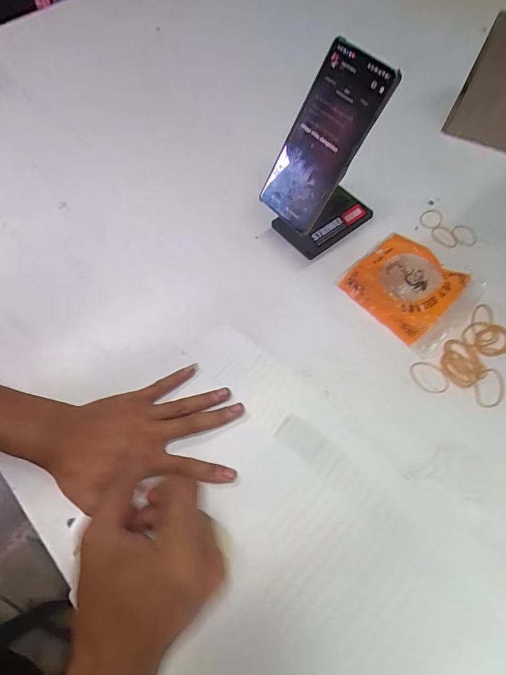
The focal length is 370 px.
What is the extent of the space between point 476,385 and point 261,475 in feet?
0.810

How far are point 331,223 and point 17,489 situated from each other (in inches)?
18.14

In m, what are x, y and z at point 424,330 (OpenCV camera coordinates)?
(0.189, -0.008, 0.404)

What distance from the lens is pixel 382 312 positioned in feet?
1.372

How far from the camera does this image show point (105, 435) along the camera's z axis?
13.26 inches

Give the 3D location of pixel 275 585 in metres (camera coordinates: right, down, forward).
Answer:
(0.018, 0.201, 0.296)

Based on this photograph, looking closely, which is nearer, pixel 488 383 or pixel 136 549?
pixel 136 549

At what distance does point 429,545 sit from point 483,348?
0.720ft

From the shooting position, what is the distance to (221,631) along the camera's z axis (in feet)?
0.928

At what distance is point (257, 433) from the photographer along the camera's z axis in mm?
360

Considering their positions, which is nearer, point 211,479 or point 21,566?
point 211,479

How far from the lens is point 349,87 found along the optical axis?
1.086 feet

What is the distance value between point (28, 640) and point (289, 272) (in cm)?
48.7

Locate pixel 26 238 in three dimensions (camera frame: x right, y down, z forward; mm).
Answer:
(-323, -141, 522)

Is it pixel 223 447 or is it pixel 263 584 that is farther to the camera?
pixel 223 447

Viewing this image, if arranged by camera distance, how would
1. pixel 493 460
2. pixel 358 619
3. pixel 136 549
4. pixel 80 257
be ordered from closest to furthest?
pixel 136 549 → pixel 358 619 → pixel 493 460 → pixel 80 257

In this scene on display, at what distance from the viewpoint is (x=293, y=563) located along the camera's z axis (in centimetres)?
30.2

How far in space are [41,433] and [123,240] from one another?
28.7 cm

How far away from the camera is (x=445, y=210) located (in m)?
0.496

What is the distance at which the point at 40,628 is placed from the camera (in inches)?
14.73

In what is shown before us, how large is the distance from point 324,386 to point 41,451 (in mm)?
274

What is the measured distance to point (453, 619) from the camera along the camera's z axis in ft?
0.913

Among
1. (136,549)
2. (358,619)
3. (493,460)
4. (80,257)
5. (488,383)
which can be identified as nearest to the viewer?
(136,549)
